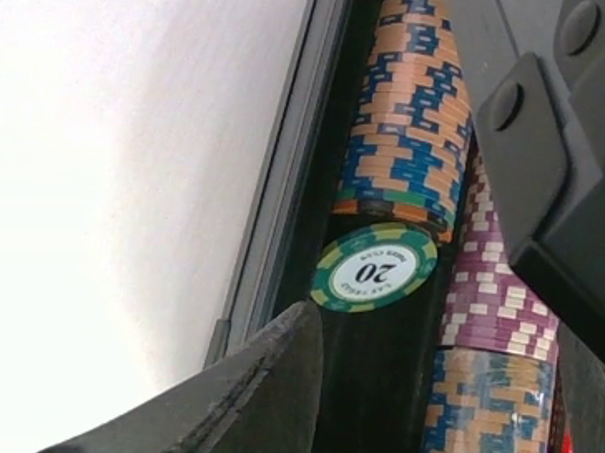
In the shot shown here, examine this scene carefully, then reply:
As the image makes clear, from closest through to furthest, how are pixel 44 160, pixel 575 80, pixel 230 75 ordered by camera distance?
pixel 575 80 < pixel 44 160 < pixel 230 75

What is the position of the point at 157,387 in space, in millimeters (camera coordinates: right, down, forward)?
(-40, 47, 218)

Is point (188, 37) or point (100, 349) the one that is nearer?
point (100, 349)

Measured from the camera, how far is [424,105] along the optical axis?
0.208 metres

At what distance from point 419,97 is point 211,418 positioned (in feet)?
0.462

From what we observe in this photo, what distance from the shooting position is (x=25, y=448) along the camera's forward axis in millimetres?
207

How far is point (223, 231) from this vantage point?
0.761ft

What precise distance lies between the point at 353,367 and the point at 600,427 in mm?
130

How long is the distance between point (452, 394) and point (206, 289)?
81 millimetres

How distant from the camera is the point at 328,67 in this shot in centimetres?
20.0

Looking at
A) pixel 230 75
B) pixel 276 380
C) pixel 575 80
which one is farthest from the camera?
pixel 230 75

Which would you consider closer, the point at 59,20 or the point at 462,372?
the point at 462,372

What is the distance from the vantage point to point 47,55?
0.226 meters

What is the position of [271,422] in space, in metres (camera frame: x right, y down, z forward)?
(-0.004, 0.029, 0.107)

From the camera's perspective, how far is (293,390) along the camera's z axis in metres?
0.121

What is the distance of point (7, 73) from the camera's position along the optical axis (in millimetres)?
222

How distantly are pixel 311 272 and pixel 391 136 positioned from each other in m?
0.046

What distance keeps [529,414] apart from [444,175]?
0.075 metres

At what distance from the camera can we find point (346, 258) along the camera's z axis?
0.681 ft

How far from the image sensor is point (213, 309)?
0.227m

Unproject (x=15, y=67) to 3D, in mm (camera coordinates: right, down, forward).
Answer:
(-79, -45, 223)
